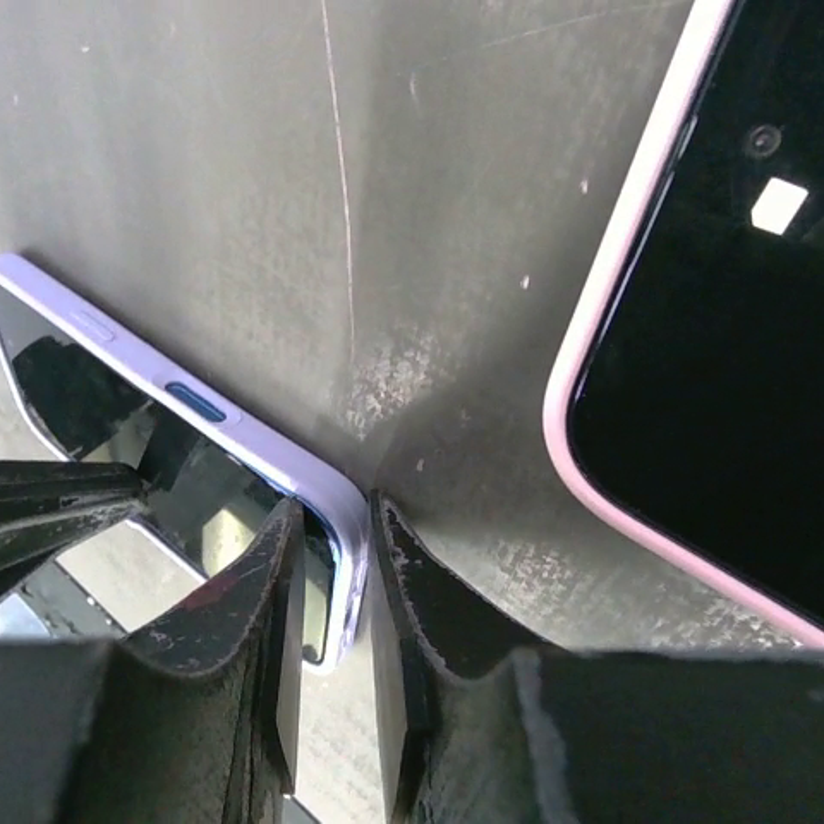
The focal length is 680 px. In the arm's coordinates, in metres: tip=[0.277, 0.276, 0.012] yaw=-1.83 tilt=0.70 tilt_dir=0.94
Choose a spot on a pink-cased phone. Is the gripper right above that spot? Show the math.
Pink-cased phone: pixel (701, 47)
Where the gripper would land: (343, 508)
Offset right in the picture ≈ 0.051 m
Offset up in the picture ≈ 0.097 m
Picture right, in the arm's axes = (cos(yaw), sin(yaw)) = (cos(-1.83), sin(-1.83)) = (-0.256, -0.967)
Picture up, in the arm's axes = (-sin(yaw), cos(yaw)) = (0.967, -0.256)
Move = offset right × picture right + offset up × picture up = 0.051 × (-0.256, -0.967) + 0.097 × (0.967, -0.256) = (0.081, -0.074) m
Target = tip + move = (0.277, 0.276) + (0.081, -0.074) = (0.358, 0.202) m
Distance to move = √(0.081² + (-0.074)²) = 0.110 m
Lined up (within 0.02 m)? 0.110 ≥ 0.02, so no
